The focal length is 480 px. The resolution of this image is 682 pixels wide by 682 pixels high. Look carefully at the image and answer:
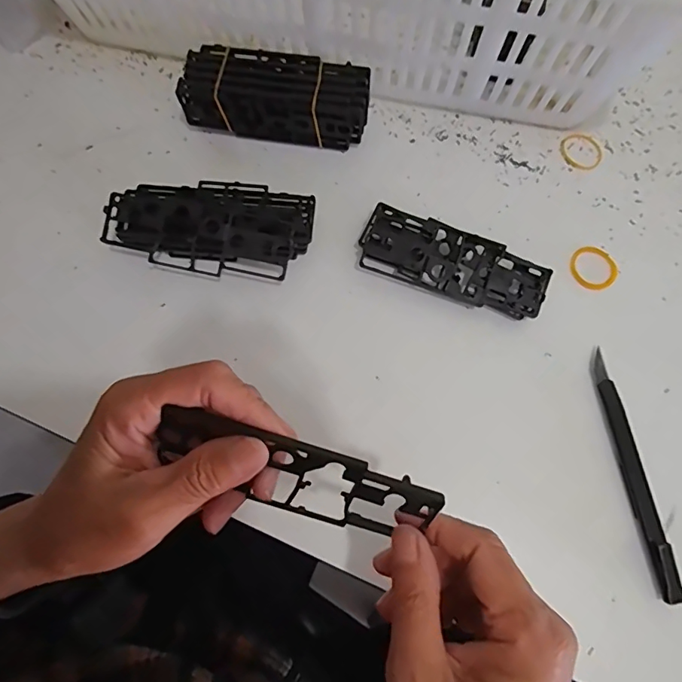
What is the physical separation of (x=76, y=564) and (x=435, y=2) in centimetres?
34.3

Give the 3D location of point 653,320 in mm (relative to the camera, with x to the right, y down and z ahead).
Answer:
(212, -14, 327)

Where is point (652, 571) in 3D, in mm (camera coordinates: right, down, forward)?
(179, 133, 279)

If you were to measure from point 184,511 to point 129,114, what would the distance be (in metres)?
0.325

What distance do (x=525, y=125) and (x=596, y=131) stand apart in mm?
55

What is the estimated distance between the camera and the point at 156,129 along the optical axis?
37.2 centimetres

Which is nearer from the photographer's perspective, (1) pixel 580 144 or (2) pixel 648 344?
(2) pixel 648 344

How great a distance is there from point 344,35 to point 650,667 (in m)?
0.427

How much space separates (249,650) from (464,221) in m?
0.339

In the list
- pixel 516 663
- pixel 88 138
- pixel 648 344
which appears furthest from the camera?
pixel 88 138

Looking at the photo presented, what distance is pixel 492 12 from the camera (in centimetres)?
28.3

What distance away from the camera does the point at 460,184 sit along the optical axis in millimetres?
360

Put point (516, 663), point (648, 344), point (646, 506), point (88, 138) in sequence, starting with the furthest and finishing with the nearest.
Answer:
point (88, 138) → point (648, 344) → point (646, 506) → point (516, 663)

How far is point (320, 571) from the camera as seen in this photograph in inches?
21.15

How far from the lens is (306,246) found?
33.3 cm

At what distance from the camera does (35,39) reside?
1.303ft

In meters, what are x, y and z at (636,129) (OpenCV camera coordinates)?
(0.230, -0.165, 0.376)

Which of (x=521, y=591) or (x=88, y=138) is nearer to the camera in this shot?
(x=521, y=591)

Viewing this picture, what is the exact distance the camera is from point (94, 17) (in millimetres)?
377

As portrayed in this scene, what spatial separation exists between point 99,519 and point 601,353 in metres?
0.300

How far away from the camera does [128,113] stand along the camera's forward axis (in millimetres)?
379

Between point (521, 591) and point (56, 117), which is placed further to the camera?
point (56, 117)

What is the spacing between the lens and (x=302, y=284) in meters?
0.330
